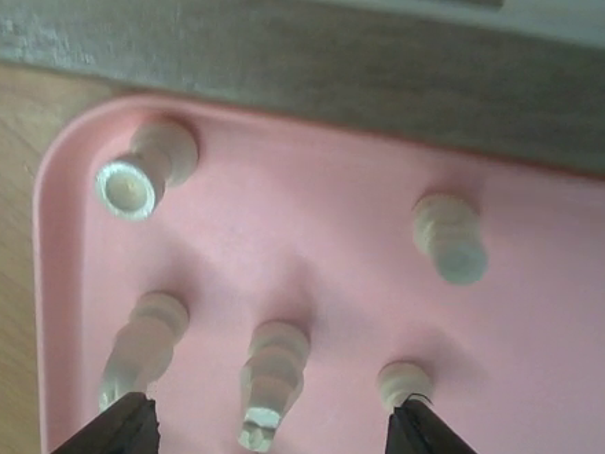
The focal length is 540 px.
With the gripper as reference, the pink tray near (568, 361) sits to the right.
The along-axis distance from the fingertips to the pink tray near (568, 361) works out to 48 millimeters.
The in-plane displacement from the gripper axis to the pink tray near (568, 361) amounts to 80 millimeters to the right and 23 millimeters down.
